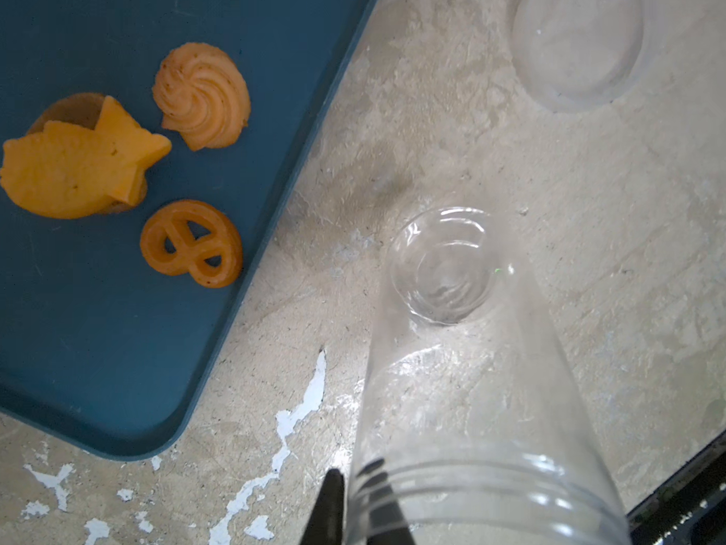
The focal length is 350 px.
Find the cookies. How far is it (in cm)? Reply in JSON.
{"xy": [73, 169], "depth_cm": 14.0}
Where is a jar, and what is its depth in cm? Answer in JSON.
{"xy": [478, 406], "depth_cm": 19.7}
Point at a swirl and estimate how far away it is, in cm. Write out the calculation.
Location: (202, 97)
Opposite edges: (161, 109), (245, 82)
Size in the image = √((245 - 161)² + (109 - 82)²) = 88 px
Physical size ≈ 3.8 cm
Distance = focal length · physical size / size in the image = 350 · 3.8 / 88 = 15.1 cm
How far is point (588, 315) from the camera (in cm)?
19.1
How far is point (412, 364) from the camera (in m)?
0.192
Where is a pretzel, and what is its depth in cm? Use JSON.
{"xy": [193, 249], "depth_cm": 16.7}
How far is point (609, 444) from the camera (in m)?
0.205
